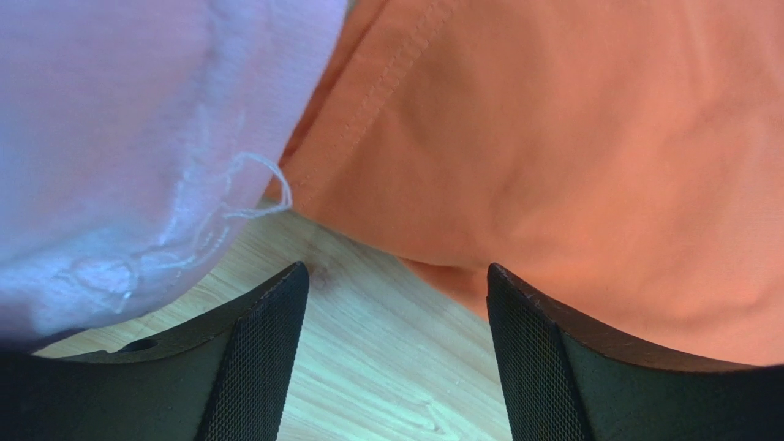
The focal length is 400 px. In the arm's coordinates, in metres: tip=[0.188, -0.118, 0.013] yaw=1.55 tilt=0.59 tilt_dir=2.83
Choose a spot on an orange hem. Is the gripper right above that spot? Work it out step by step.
Orange hem: pixel (374, 100)
Where the gripper would land: (390, 263)
Gap right in the image ≈ -0.006 m
Gap up in the image ≈ 0.063 m
Image right, in the arm's axes = (cos(yaw), sin(yaw)) = (cos(1.55), sin(1.55)) = (0.021, 1.000)
Image up, in the arm's axes = (-sin(yaw), cos(yaw)) = (-1.000, 0.021)
Move = gap right · image right + gap up · image up = -0.006 · (0.021, 1.000) + 0.063 · (-1.000, 0.021) = (-0.063, -0.005) m
Target = tip + move = (0.188, -0.118) + (-0.063, -0.005) = (0.125, -0.123) m
Distance to move = √((-0.063)² + (-0.005)²) = 0.063 m
Lined up (within 0.02 m)? 0.063 ≥ 0.02, so no
